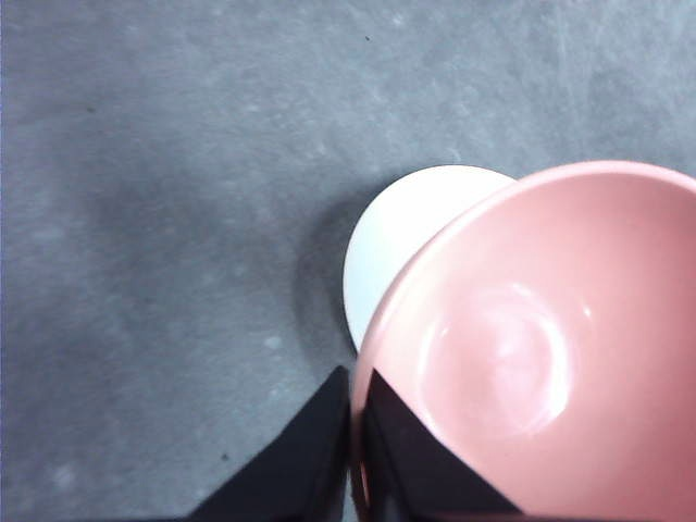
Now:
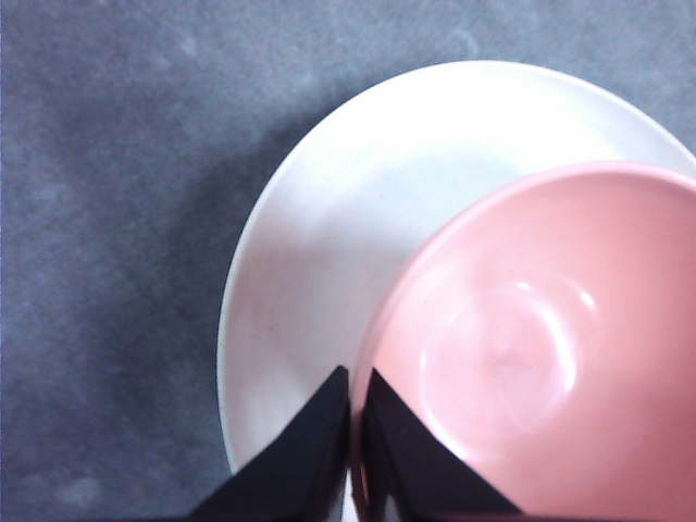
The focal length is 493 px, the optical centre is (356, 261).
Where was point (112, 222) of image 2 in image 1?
[287, 227]
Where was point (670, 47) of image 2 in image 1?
[566, 162]
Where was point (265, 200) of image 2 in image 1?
[362, 220]
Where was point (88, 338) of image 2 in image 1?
[277, 276]
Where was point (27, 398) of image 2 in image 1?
[252, 298]
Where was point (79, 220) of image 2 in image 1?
[274, 224]
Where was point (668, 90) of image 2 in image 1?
hidden
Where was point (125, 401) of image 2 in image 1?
[293, 305]
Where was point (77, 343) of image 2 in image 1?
[273, 278]
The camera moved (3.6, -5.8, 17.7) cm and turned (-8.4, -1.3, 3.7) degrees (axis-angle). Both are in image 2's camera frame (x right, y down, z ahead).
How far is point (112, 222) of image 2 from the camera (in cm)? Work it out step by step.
In image 1: (287, 227)
Lens distortion: small
Without the rotation = (287, 227) rotated by (8.4, 1.3, -3.7) degrees = (293, 158)
Parallax in x = 293 - 112 = 181 px
Pixels from centre = 293 - 356 = -63 px
Depth = (focal length * move right - pixels from centre * move ahead) / parallax = (493 * 3.6 - (-63) * 17.7) / 181 = (1774.8 - (-1115.1)) / 181 = 2889.9 / 181 = 16.0 cm
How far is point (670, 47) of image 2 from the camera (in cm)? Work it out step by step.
In image 1: (566, 162)
Lens distortion: small
Without the rotation = (566, 162) rotated by (8.4, 1.3, -3.7) degrees = (579, 68)
Parallax in x = 579 - 670 = -91 px
Pixels from centre = 579 - 356 = 223 px
Depth = (focal length * move right - pixels from centre * move ahead) / parallax = (493 * 3.6 - 223 * 17.7) / (-91) = (1774.8 - 3947.1) / (-91) = -2172.3 / (-91) = 23.9 cm
